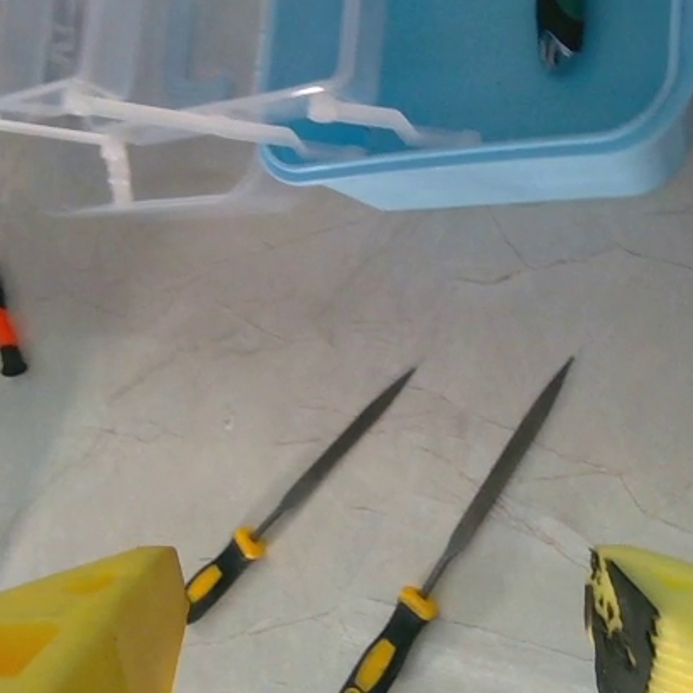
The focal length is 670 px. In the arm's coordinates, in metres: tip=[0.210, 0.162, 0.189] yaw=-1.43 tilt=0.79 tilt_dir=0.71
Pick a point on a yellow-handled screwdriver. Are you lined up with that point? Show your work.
Yellow-handled screwdriver: pixel (377, 666)
Spot straight below the gripper: (609, 498)
Gap right in the image ≈ -0.092 m
Gap up in the image ≈ -0.068 m
Image right, in the arm's axes = (cos(yaw), sin(yaw)) = (cos(-1.43), sin(-1.43)) = (0.140, -0.990)
Image up, in the arm's axes = (-sin(yaw), cos(yaw)) = (0.990, 0.140)
Move = gap right × image right + gap up × image up = -0.092 × (0.140, -0.990) + (-0.068) × (0.990, 0.140) = (-0.080, 0.082) m
New position = tip + move = (0.210, 0.162) + (-0.080, 0.082) = (0.130, 0.244) m
Length of the move = √((-0.080)² + 0.082²) = 0.115 m
Lined up (within 0.02 m)? 0.115 ≥ 0.02, so no
